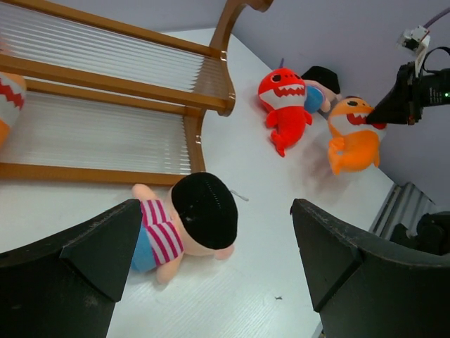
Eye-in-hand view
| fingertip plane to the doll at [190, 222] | 8.6 centimeters |
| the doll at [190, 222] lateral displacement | Left: 3.9 centimeters |
